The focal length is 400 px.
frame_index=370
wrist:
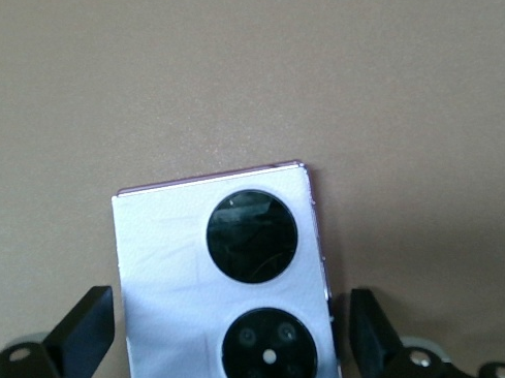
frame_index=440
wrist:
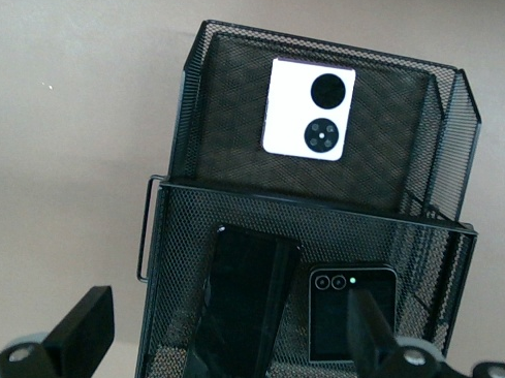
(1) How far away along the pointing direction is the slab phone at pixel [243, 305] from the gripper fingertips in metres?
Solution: about 0.153 metres
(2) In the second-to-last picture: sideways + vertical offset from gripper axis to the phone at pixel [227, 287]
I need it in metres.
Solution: 0.001 metres to the left and 0.016 metres up
